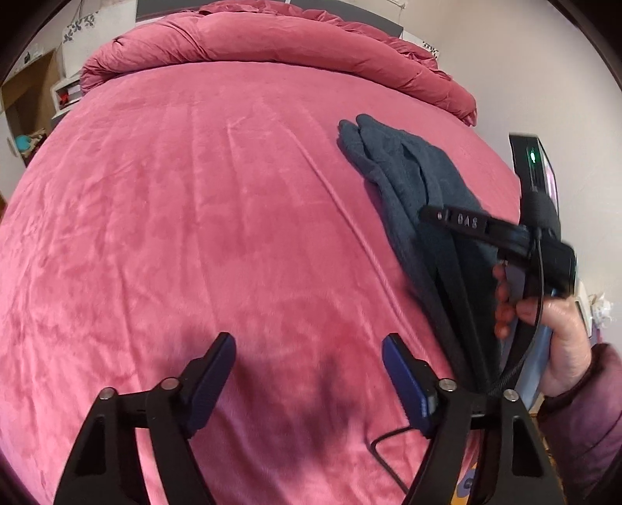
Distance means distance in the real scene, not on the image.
Query: I'm wondering how far point x=268, y=103 is from point x=395, y=288.
Result: 36.0 centimeters
Query: Locate a pink bedspread and estimate the distance from the camera (cm).
Result: x=194, y=233, 18.9 centimeters
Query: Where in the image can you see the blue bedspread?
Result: I don't see the blue bedspread anywhere in the frame.
Query: how far away is point x=348, y=381 from the camera in this shot
Result: 16.9 centimeters
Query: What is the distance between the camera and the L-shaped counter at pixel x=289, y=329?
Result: I'd need a view that shows the L-shaped counter, and this one doesn't.
